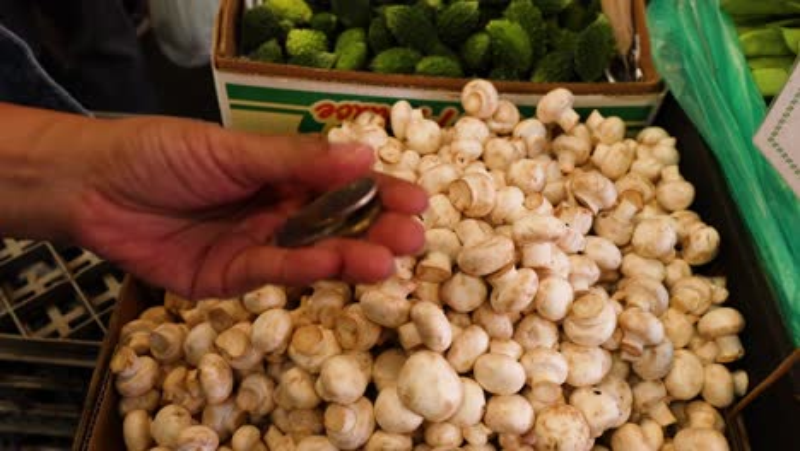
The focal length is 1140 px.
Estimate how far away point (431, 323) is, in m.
0.58
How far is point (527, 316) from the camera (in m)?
0.62
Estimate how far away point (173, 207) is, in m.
0.59
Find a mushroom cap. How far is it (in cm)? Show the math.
Pixel: (429, 386)
Endpoints: (411, 356), (450, 415)
Apparent size = sqrt((450 - 411)^2 + (415 - 356)^2) = 71 px
True size: about 3.6 cm
Distance = focal length * true size / apparent size = 1140 * 3.6 / 71 = 57.8 cm
